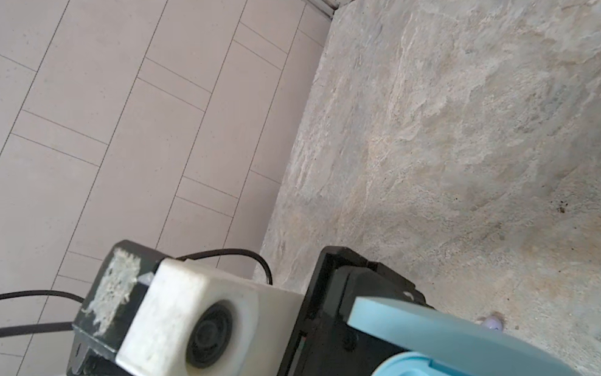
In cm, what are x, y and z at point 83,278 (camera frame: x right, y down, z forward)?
(-36.1, 14.1, 69.8)

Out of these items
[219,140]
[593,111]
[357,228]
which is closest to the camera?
[593,111]

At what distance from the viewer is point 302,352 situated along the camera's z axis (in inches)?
6.57

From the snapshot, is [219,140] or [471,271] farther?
[219,140]

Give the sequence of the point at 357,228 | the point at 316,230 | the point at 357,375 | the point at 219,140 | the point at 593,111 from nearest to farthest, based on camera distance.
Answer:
the point at 357,375 → the point at 593,111 → the point at 357,228 → the point at 316,230 → the point at 219,140

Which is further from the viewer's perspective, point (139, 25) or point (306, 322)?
point (139, 25)

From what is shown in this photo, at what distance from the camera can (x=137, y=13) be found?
72.8 cm

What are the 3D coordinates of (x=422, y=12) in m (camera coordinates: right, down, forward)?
(0.191, -0.255, 0.629)

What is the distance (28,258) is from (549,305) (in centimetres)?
71.4

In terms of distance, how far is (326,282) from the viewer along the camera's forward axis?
0.182 meters

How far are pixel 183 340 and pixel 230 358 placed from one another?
0.022m

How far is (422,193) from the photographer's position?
508mm

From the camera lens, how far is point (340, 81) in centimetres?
75.4

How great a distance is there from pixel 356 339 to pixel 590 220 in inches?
11.61

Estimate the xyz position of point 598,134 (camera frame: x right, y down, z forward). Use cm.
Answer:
(27.2, -4.5, 36.2)

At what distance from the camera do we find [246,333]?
0.130 metres

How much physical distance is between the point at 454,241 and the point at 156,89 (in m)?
0.572

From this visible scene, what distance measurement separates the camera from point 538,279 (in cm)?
36.4

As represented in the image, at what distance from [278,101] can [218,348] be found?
780 millimetres

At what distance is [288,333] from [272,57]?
0.759 m

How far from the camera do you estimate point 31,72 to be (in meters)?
0.654

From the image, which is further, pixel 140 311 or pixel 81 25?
pixel 81 25

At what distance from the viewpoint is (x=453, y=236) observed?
0.451m
